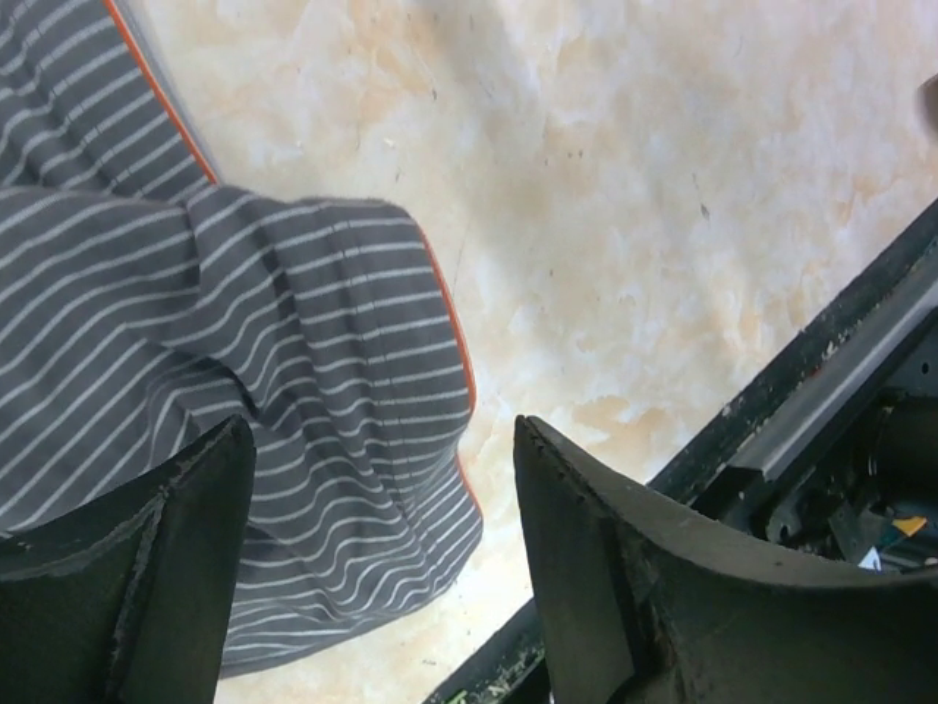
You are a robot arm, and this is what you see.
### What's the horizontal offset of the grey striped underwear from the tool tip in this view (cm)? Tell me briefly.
Probably 8.3 cm to the left.

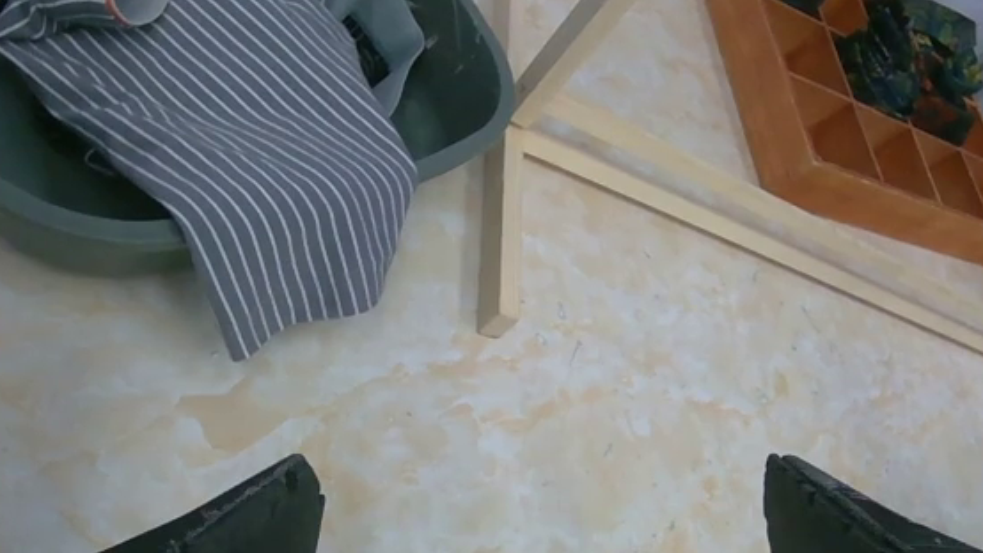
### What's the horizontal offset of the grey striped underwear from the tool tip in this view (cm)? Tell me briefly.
Probably 13.2 cm to the left.

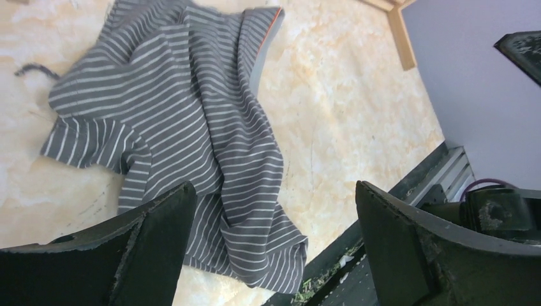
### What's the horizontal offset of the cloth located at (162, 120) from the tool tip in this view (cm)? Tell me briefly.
Probably 8.4 cm to the left.

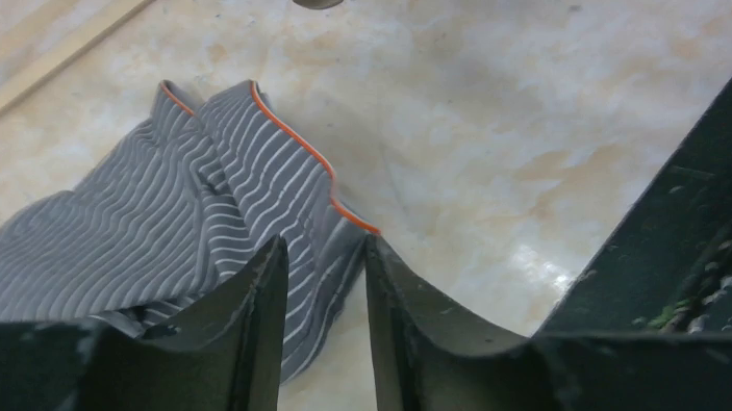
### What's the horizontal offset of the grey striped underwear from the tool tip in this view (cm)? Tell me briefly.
Probably 5.9 cm to the left.

